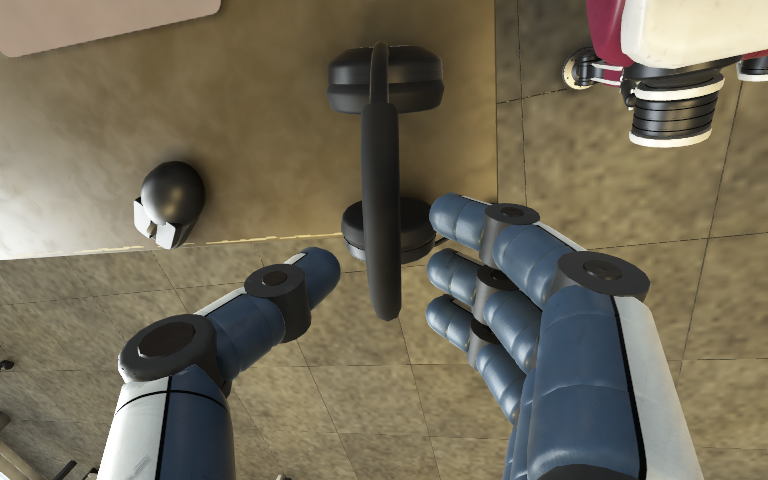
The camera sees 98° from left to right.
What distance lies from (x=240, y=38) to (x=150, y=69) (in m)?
0.099

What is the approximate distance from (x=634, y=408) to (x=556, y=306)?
0.083ft

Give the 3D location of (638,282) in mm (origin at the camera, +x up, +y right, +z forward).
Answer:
(-9, 52, 69)

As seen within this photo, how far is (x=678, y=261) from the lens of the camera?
1.053m

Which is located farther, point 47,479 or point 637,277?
point 47,479

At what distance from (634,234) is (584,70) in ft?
1.768

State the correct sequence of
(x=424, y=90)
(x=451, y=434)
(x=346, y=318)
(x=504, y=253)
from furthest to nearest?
1. (x=451, y=434)
2. (x=346, y=318)
3. (x=424, y=90)
4. (x=504, y=253)

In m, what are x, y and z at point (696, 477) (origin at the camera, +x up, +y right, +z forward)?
(-0.027, 0.036, 0.039)

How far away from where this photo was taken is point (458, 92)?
27.5 centimetres

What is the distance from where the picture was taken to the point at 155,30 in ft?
0.971

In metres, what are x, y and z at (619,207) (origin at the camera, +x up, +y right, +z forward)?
(0.097, 0.704, 1.010)

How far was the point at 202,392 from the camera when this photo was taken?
0.074 metres

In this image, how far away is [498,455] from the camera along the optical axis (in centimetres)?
166.5

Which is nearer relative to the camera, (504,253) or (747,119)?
(504,253)

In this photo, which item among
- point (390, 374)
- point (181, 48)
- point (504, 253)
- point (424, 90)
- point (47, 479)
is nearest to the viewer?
point (504, 253)

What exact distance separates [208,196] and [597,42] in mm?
545

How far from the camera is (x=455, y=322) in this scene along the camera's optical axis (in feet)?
0.429

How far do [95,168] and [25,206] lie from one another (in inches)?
5.60

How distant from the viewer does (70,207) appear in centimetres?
41.2

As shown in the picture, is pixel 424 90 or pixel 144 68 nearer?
pixel 424 90

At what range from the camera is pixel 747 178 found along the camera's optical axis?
91.4 centimetres

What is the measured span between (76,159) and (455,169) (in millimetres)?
414

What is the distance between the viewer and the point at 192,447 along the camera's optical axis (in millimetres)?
63
